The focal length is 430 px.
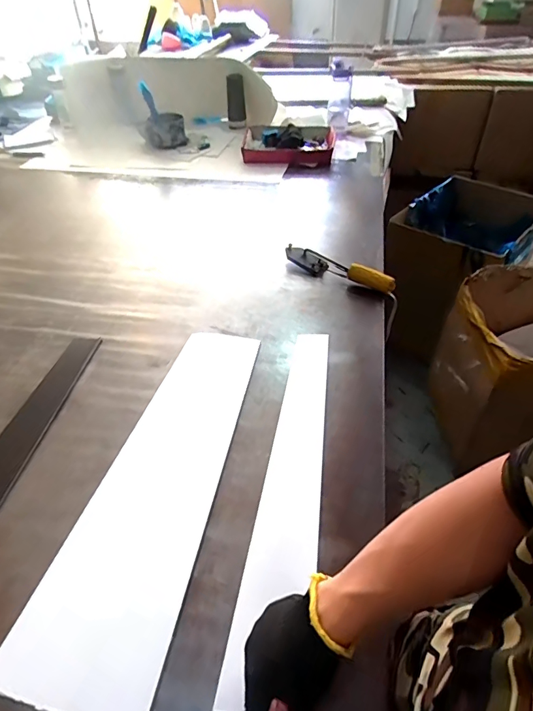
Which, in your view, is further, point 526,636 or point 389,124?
point 389,124

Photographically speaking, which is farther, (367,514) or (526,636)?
(367,514)

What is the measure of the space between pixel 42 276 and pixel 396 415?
1.28 metres

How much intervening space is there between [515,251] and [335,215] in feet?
2.21

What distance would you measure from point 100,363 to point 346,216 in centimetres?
76.0

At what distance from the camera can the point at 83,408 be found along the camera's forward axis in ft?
2.37

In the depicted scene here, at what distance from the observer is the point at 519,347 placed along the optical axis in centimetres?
160.3

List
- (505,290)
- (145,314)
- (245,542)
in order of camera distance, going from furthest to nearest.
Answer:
(505,290) > (145,314) > (245,542)

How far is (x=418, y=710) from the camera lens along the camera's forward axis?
454 millimetres

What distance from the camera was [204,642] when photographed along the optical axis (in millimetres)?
483

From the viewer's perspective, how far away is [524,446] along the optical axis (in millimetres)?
360

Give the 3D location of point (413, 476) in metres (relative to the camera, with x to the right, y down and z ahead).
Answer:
(0.503, 0.413, 1.488)

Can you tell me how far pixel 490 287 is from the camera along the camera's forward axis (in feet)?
4.71

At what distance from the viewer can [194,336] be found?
84.8 cm

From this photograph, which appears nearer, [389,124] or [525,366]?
[525,366]

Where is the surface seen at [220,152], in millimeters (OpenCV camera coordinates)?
(-167, -736, 1574)

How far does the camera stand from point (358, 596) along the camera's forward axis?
1.265ft

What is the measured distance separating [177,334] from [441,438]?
3.747 feet

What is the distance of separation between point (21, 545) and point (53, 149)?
1.57 m

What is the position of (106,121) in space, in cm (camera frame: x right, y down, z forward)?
(-68.3, -99.9, 185.7)

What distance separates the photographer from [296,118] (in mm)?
1697

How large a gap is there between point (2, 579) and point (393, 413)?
4.573 ft

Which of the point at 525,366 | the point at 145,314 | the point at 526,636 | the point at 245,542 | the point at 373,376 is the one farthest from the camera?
the point at 525,366
